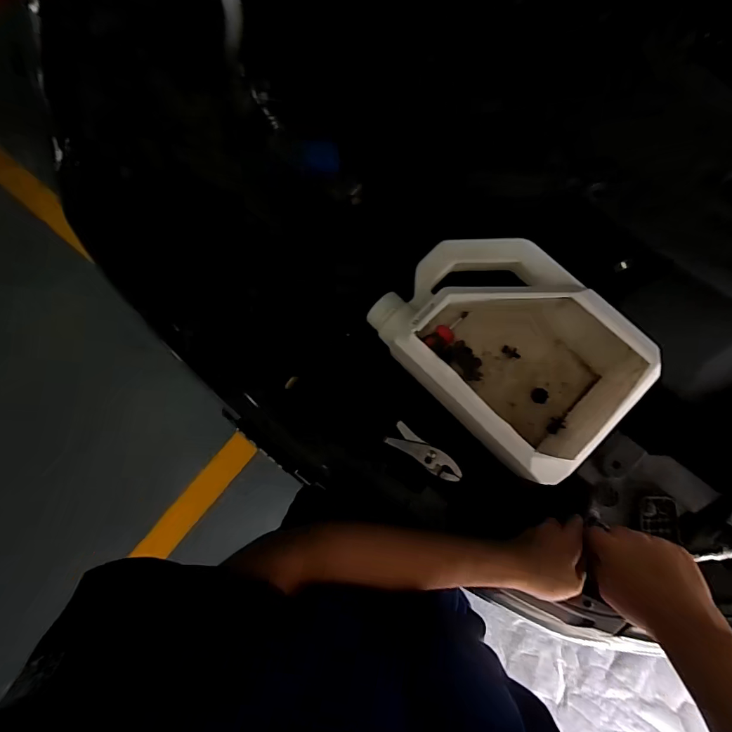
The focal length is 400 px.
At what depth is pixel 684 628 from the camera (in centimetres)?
34.4

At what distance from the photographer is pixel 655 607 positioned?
1.178 ft

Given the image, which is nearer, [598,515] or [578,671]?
[598,515]

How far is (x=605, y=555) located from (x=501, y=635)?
1.118 metres

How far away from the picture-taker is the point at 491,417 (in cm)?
41.2

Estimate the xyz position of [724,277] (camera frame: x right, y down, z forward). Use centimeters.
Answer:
(46.8, -11.5, 51.7)

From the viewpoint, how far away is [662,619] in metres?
0.355

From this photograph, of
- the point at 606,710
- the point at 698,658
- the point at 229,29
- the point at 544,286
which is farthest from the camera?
the point at 606,710

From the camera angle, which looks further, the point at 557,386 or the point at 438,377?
the point at 557,386

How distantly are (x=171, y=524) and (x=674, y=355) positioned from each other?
131.9cm

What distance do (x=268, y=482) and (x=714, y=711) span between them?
1.244m

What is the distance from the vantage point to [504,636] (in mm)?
1276

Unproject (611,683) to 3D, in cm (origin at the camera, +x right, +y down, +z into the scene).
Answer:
(78.1, 101.1, 126.2)

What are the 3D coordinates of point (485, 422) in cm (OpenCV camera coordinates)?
(12.4, 5.9, 41.4)

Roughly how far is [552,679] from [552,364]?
127.2 cm

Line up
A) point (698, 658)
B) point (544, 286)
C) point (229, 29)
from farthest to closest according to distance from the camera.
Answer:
point (229, 29) → point (544, 286) → point (698, 658)

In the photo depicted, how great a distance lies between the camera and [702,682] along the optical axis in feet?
1.082

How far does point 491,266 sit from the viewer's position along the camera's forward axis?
485 millimetres

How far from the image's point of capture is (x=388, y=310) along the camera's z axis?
1.513 ft

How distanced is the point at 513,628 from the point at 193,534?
1072 mm

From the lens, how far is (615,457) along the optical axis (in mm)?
496

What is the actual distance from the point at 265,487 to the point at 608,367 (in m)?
1.175

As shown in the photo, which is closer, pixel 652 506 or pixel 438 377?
pixel 438 377
